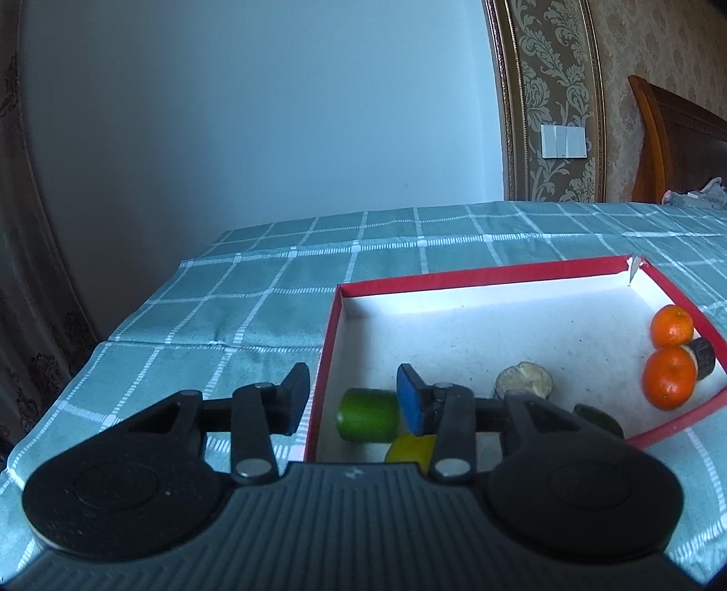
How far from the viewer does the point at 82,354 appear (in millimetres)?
761

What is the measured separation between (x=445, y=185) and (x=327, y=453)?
2.529ft

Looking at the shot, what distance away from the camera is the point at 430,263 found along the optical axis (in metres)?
0.40

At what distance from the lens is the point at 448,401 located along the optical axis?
0.09 m

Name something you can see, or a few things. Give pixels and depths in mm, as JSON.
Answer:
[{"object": "yellow-green fruit", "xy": [408, 447], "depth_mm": 151}, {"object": "red tray", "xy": [477, 276], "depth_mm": 290}]

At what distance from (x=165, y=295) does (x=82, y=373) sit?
17.4 cm

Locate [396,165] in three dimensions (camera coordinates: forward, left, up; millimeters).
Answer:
(776, -103, 296)

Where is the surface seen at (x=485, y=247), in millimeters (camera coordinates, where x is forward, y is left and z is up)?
(414, -171, 52)

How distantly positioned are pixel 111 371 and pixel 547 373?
387 millimetres

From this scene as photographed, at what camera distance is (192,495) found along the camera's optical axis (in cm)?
4.8

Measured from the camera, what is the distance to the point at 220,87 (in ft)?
2.08

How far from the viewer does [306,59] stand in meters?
0.64

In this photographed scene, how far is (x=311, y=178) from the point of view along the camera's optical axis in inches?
30.05

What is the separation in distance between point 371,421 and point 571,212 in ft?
1.78

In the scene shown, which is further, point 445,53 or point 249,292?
point 445,53

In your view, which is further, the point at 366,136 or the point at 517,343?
the point at 366,136

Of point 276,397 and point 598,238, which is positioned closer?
point 276,397

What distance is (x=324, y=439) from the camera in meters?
0.18
